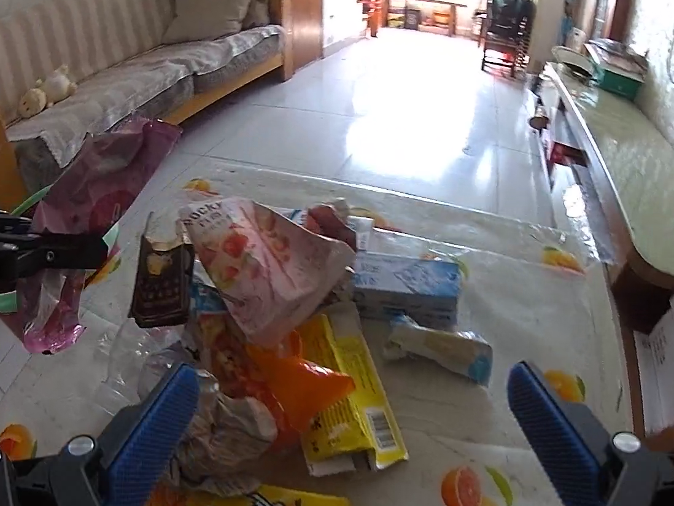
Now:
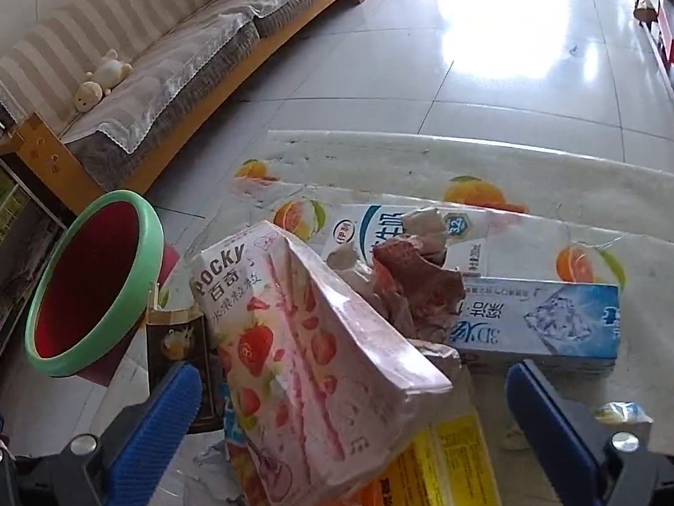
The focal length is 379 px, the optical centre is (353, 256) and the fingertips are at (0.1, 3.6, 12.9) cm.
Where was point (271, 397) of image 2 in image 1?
[247, 265]
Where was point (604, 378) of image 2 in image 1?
[453, 322]
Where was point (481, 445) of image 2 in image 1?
[368, 357]
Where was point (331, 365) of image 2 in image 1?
[285, 251]
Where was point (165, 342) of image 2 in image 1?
[149, 259]
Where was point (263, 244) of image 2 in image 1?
[236, 202]
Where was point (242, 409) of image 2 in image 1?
[222, 279]
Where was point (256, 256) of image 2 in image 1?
[233, 207]
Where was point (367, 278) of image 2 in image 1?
[304, 222]
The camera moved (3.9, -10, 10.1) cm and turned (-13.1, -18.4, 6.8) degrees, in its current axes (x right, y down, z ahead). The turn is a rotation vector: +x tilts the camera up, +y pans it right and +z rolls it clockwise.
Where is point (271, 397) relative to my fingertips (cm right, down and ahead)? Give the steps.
In image 1: (247, 265)
Lens distortion: small
Without the rotation = (247, 265) rotated by (13.1, 18.4, -6.8) degrees = (367, 183)
Disparity in y = 183 − 397 = -214 px
Pixels from centre = 183 − 256 = -73 px
Depth = (focal length × move down − pixels from centre × move ahead) / disparity = (379 × (-10) − (-73) × 10.1) / (-214) = (-3790 − (-737.3)) / (-214) = -3052.7 / (-214) = 14.3 cm
Right of the camera ≈ -3.3 cm
Down from the camera ≈ 5.7 cm
Offset = (right, down, depth) − fingertips = (-3.3, 5.7, 14.3) − (0.1, 3.6, 12.9) = (-3.4, 2.1, 1.4) cm
If I closed now, would that point be between the fingertips? no
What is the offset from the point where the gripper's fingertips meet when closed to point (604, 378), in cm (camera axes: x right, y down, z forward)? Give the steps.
In image 1: (453, 322)
Lens distortion: too large to triangulate
Estimated depth ≈ 18.5 cm
Right of the camera ≈ 15.3 cm
Down from the camera ≈ 7.4 cm
Offset = (right, down, depth) − fingertips = (15.3, 7.4, 18.5) − (0.1, 3.6, 12.9) = (15.2, 3.8, 5.6) cm
If I closed now, would that point be between the fingertips? no
